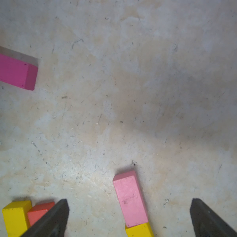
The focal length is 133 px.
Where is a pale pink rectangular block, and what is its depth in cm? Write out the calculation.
Location: (130, 191)
Opposite edges: (119, 202), (142, 195)
Apparent size = sqrt((142 - 119)^2 + (202 - 195)^2) = 24 px
Physical size ≈ 2.9 cm
Distance from the camera = focal length * physical size / apparent size = 133 * 2.9 / 24 = 16.1 cm
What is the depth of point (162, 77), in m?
0.157
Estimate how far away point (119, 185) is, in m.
0.160
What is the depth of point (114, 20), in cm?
15.3
